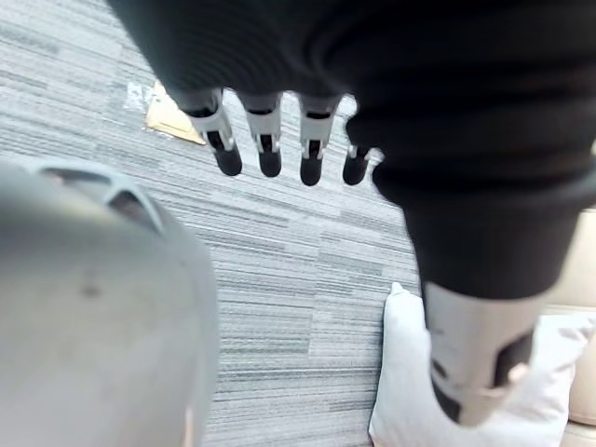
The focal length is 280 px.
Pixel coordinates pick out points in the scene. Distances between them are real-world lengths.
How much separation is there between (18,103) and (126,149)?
0.546 ft

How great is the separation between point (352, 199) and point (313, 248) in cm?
16.6

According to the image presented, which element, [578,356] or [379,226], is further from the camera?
[379,226]

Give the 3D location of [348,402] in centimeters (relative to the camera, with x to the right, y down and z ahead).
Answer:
(10.1, 39.8, 65.8)

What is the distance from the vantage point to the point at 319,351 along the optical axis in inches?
25.19

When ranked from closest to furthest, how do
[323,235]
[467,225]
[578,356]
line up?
[467,225] → [578,356] → [323,235]

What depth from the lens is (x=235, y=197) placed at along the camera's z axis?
589 millimetres

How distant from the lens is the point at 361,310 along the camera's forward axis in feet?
2.278

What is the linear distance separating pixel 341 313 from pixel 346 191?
29.9 centimetres

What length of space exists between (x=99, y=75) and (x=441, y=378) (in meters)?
0.668

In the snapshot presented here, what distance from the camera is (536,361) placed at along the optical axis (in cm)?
48.0

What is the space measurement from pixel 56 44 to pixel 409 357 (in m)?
0.931

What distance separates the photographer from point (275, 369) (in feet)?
1.946

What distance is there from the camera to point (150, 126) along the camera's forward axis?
1.737 feet

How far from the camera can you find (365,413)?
0.674 m

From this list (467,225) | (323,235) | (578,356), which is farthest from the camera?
(323,235)

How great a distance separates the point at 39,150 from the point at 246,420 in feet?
1.986

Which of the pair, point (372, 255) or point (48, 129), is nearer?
point (48, 129)

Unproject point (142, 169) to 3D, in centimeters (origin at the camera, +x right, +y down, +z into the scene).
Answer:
(-29.8, -11.6, 51.8)

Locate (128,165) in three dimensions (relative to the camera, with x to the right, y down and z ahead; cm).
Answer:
(-31.9, -12.1, 51.0)

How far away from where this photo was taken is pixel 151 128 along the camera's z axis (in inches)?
20.86

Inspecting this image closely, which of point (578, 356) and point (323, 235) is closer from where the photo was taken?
point (578, 356)

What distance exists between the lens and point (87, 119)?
490mm
